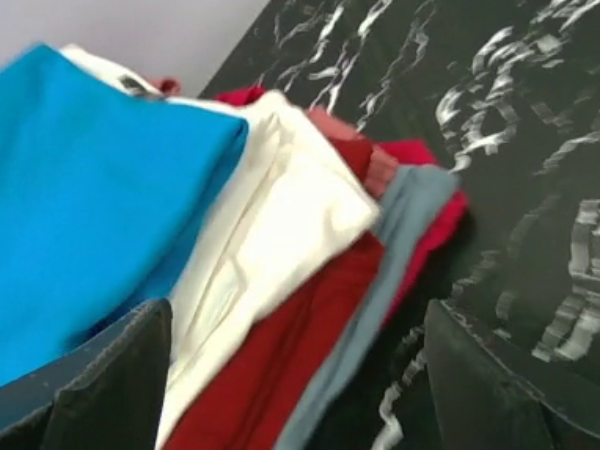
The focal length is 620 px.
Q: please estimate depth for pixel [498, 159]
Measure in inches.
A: 13.8
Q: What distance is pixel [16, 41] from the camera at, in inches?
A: 17.7
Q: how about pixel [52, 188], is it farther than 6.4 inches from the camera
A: yes
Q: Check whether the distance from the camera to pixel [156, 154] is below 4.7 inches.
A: no
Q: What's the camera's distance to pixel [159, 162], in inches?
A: 10.2
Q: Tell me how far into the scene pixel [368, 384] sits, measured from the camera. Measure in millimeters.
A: 317
